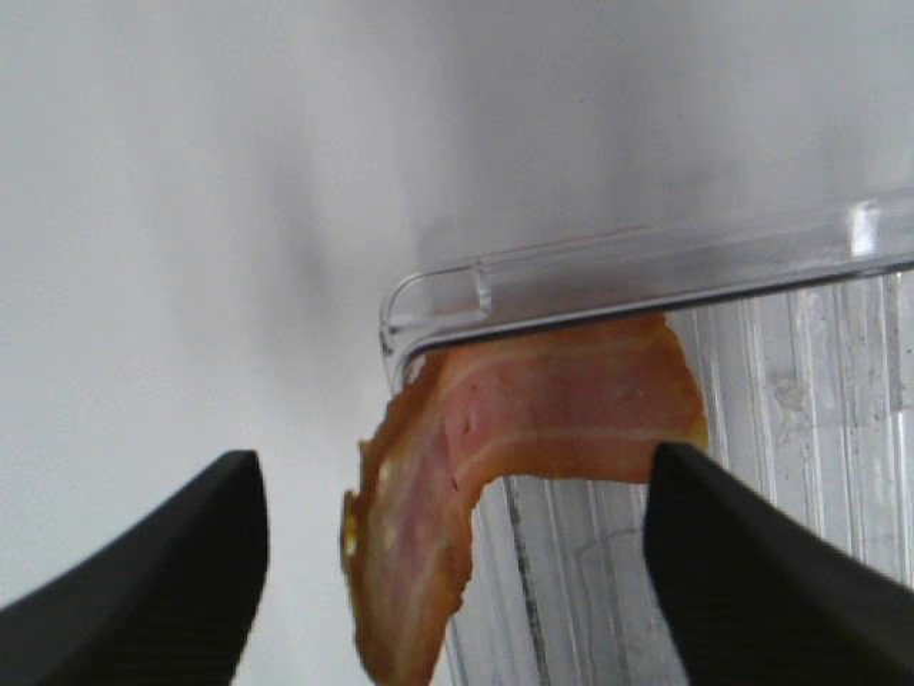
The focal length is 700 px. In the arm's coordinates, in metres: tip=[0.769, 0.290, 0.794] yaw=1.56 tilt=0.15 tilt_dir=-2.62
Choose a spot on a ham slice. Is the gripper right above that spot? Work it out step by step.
Ham slice: pixel (576, 400)
Going straight down, the gripper lands at: (464, 405)
Gap right in the image: about 0.028 m
Gap up in the image: about -0.004 m
Image right, in the arm's axes = (cos(yaw), sin(yaw)) = (cos(1.56), sin(1.56)) = (0.011, 1.000)
Image up, in the arm's axes = (-sin(yaw), cos(yaw)) = (-1.000, 0.011)
Move = gap right * image right + gap up * image up = 0.028 * (0.011, 1.000) + (-0.004) * (-1.000, 0.011) = (0.004, 0.028) m
New position = tip + move = (0.769, 0.290) + (0.004, 0.028) = (0.773, 0.318) m
Distance to move = sqrt(0.004^2 + 0.028^2) = 0.028 m
Lined up (within 0.02 m)? 0.028 >= 0.02, so no
